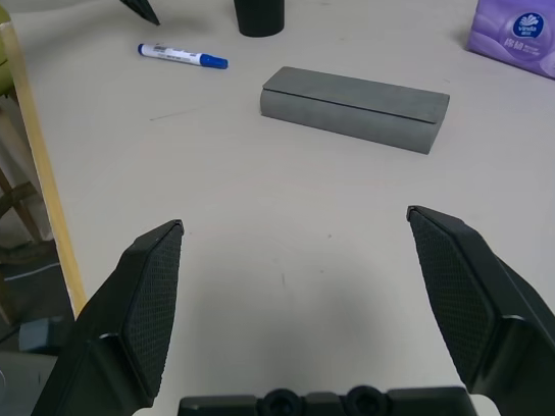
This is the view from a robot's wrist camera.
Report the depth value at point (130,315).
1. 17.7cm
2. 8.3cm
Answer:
2
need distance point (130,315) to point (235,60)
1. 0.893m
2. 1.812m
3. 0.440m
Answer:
3
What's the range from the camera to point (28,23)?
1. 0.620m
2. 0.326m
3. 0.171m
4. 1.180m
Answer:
1
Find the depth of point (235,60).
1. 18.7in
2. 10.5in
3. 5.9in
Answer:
1
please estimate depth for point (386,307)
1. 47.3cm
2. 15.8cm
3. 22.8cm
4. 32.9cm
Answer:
3
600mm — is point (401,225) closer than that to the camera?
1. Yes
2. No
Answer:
1
